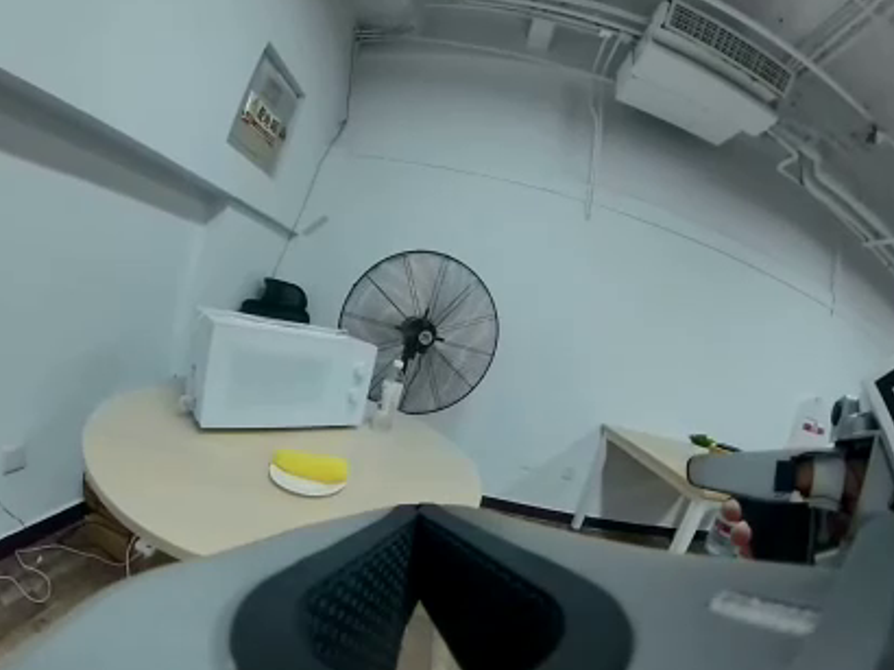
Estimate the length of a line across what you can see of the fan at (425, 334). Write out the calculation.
Actual span ≈ 78.1 cm
Endpoints: (391, 256), (455, 402)
Span in pixels = √((455 − 391)² + (402 − 256)²) = 159 px
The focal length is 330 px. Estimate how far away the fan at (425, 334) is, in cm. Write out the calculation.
Depth = focal length × actual span ÷ span in pixels = 330 × 78.1 ÷ 159 = 162.1 cm
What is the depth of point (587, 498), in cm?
194.3
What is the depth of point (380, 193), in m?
2.026
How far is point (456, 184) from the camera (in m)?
1.972
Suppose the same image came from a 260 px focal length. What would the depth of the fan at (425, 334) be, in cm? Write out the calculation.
Depth = focal length × actual span ÷ span in pixels = 260 × 78.1 ÷ 159 = 127.7 cm
